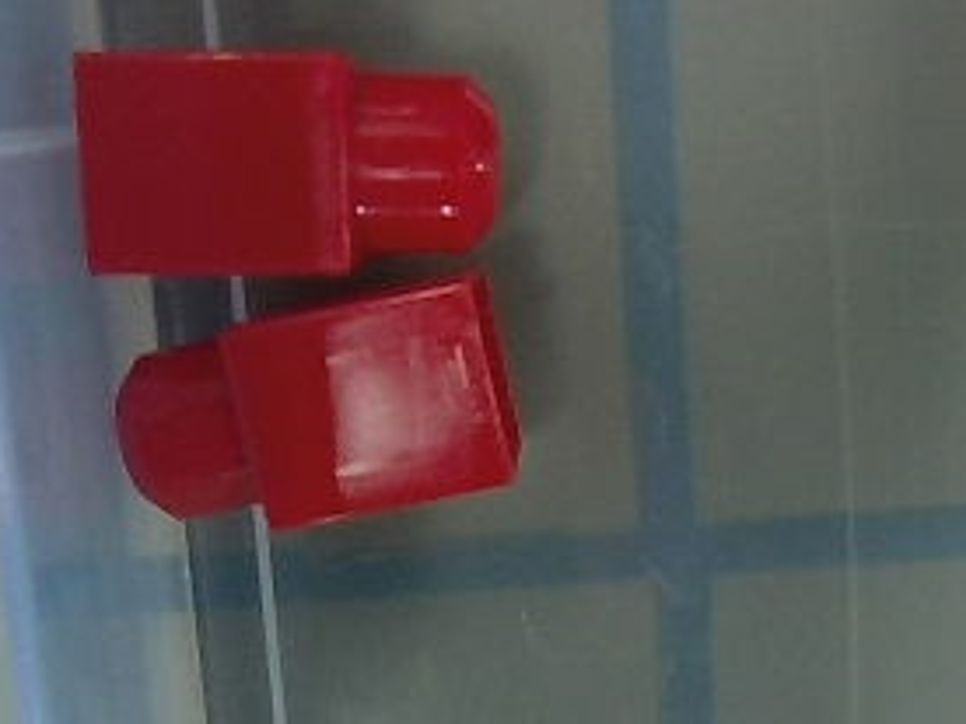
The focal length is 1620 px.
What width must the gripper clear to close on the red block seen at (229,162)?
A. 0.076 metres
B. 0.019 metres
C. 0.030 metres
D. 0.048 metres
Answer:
C.
